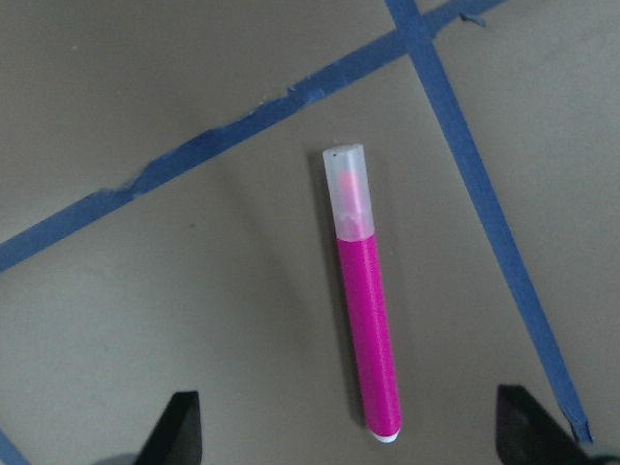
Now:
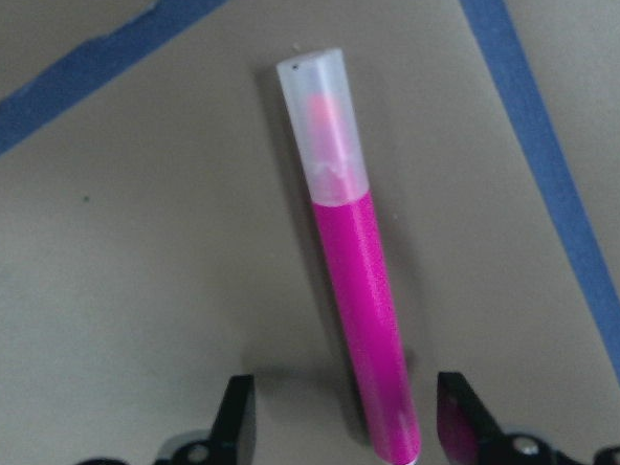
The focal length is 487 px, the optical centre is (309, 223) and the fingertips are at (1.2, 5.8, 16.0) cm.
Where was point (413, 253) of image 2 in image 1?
[402, 279]
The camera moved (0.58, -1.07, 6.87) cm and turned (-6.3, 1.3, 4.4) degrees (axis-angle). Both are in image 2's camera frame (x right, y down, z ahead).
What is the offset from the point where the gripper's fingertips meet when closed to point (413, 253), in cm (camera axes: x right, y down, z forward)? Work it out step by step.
Same point in image 1: (402, 279)
Lens distortion: small
Corrected for the turn = (402, 279) rotated by (6.3, -1.3, -4.4) degrees = (392, 218)
Parallax in y = 218 − 253 = -35 px
Pixels from centre = 218 − 223 = -5 px
Depth = (focal length × move down − pixels from centre × move ahead) / parallax = (487 × (-1.07) − (-5) × 6.87) / (-35) = (-521.09 − (-34.35)) / (-35) = -486.74 / (-35) = 13.9 cm
Right of the camera = (x − centre x) × depth / focal length = (413 − 309) × 13.9 / 487 = 3.0 cm
Down from the camera = (y − centre y) × depth / focal length = (253 − 223) × 13.9 / 487 = 0.9 cm
From the fingertips = (right, down, depth) − fingertips = (3.0, 0.9, 13.9) − (1.2, 5.8, 16.0) = (1.8, -4.9, -2.1) cm
Between the fingers? no
